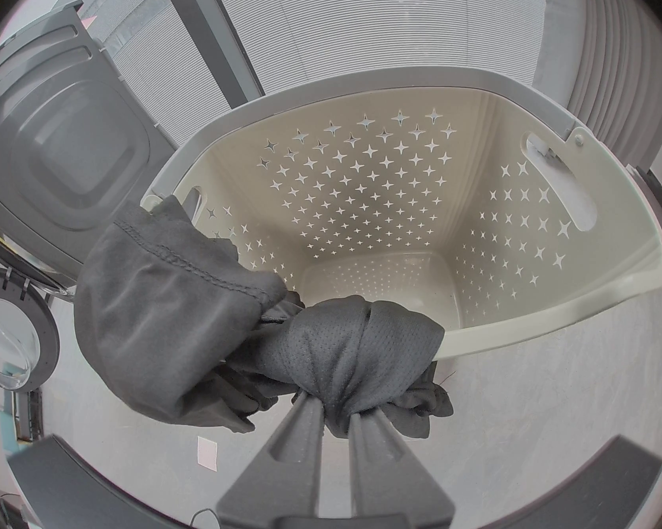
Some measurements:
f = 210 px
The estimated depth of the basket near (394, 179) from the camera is 270 millimetres.
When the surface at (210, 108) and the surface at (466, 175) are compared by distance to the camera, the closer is the surface at (466, 175).
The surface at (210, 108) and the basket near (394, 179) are 814 millimetres apart.
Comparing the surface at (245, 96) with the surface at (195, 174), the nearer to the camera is the surface at (195, 174).
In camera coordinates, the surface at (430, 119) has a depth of 191 millimetres.
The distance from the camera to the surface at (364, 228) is 372 millimetres.
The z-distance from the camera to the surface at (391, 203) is 310 millimetres.
